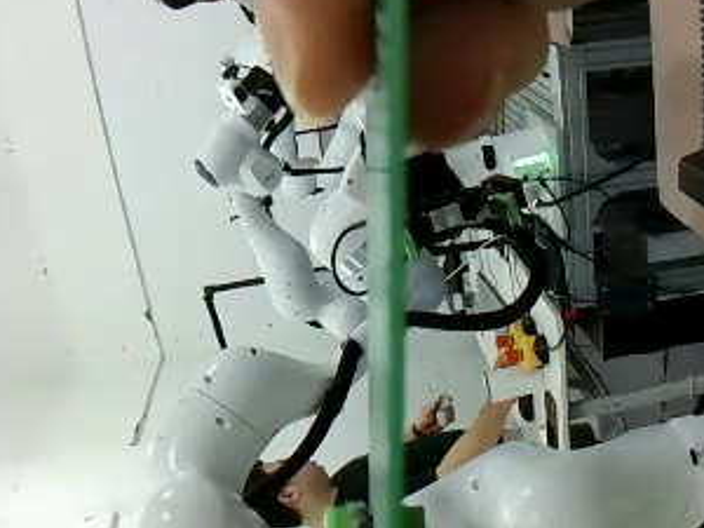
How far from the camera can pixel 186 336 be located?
5.66 meters

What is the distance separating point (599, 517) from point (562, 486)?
45 mm

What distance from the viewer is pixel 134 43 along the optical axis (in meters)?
4.83

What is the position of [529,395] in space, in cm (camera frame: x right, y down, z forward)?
(46.5, 34.1, 215.9)

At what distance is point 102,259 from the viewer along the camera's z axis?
5.31 metres

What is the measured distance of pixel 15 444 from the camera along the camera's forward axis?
4.74 metres

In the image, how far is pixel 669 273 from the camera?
6.281 ft

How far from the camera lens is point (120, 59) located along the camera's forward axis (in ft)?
15.95

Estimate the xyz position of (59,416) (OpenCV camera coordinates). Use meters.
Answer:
(-1.829, 0.936, 5.004)

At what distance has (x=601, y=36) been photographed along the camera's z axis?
5.580ft

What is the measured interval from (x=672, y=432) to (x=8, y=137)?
489.1 cm

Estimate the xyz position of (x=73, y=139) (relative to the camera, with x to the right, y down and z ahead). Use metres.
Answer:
(-1.711, -0.783, 4.993)

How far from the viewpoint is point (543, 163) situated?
5.863 feet

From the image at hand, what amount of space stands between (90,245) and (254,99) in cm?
395.1

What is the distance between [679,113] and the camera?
2.557ft
